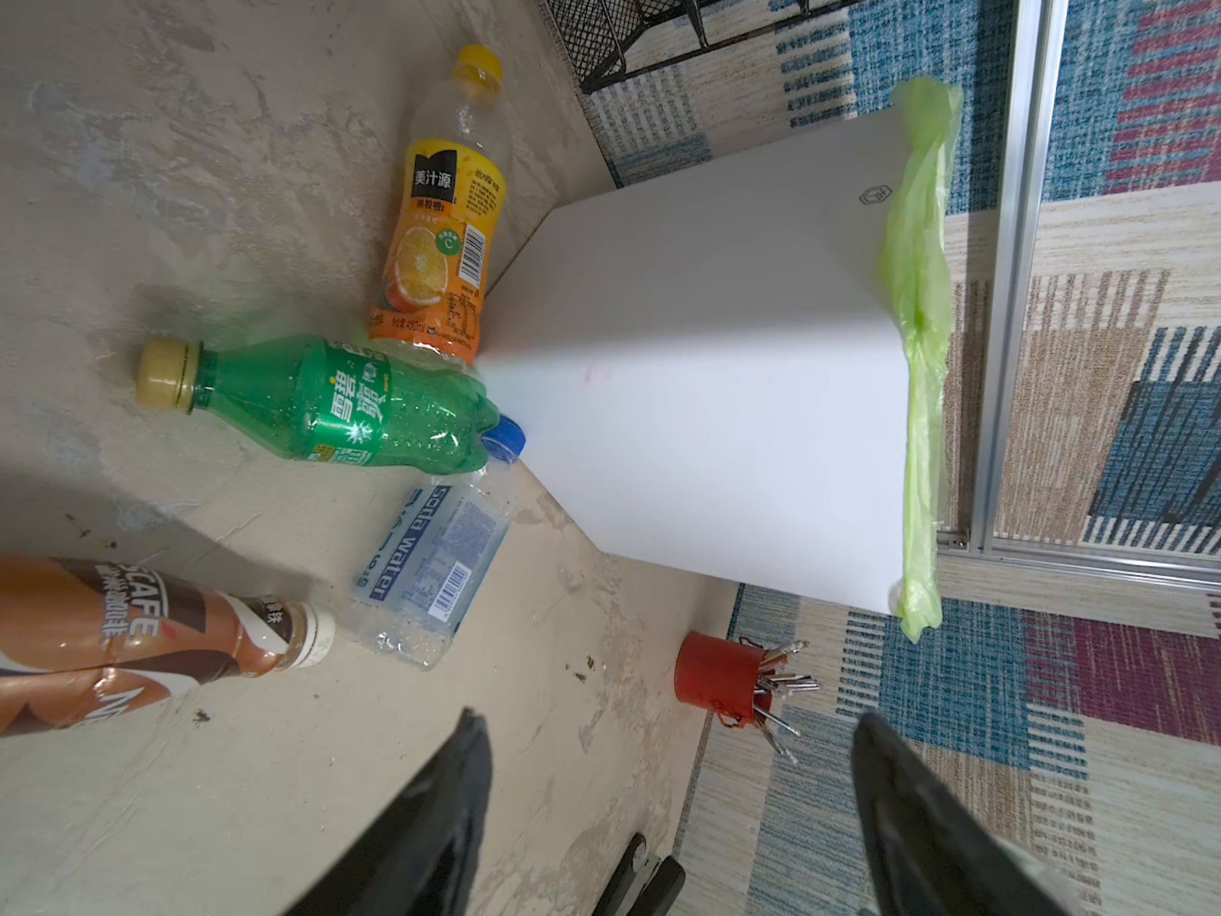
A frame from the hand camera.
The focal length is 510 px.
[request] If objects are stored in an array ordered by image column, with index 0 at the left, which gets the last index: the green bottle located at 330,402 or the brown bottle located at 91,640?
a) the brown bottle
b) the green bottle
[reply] b
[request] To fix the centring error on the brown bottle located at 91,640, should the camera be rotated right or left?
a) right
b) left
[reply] b
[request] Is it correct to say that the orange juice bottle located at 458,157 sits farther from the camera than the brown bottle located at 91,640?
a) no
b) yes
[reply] b
